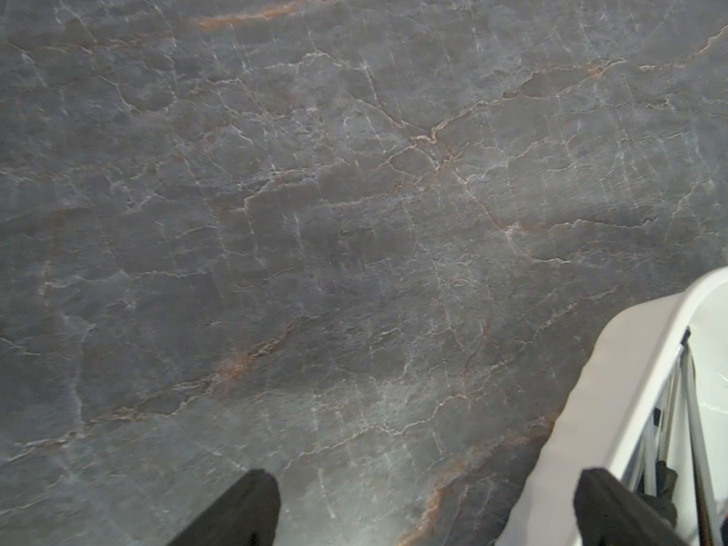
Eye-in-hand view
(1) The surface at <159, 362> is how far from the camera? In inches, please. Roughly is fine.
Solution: The depth of the surface at <159, 362> is 7 inches.
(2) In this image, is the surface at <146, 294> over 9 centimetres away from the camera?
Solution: Yes
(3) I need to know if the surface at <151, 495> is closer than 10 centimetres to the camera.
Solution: No
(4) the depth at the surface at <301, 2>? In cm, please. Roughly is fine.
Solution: The depth of the surface at <301, 2> is 21 centimetres.
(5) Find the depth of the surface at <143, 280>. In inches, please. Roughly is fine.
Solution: From the lens, the surface at <143, 280> is about 7 inches away.
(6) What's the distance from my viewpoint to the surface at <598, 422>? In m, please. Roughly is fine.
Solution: In camera coordinates, the surface at <598, 422> has a depth of 0.13 metres.
